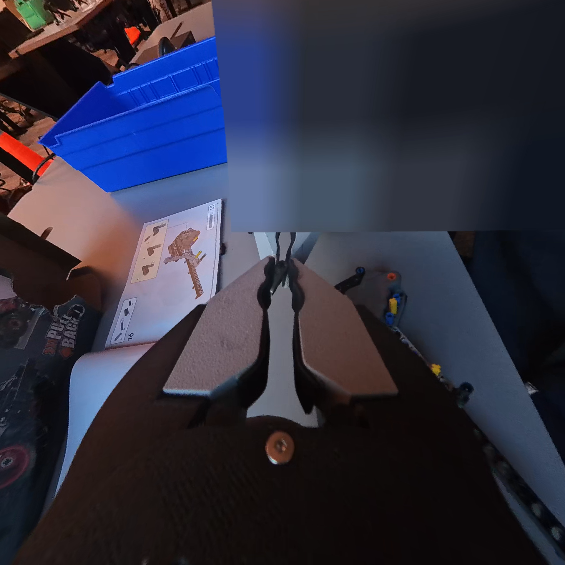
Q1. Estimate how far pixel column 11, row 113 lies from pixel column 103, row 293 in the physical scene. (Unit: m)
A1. about 6.215 metres

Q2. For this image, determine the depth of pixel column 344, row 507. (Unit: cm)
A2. about 4.2 centimetres

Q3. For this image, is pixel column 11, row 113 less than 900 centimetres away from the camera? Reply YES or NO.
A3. YES

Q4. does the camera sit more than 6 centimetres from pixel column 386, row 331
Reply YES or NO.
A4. YES

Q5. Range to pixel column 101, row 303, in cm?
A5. about 29.5 centimetres

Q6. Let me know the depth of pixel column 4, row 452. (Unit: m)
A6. about 0.178 metres

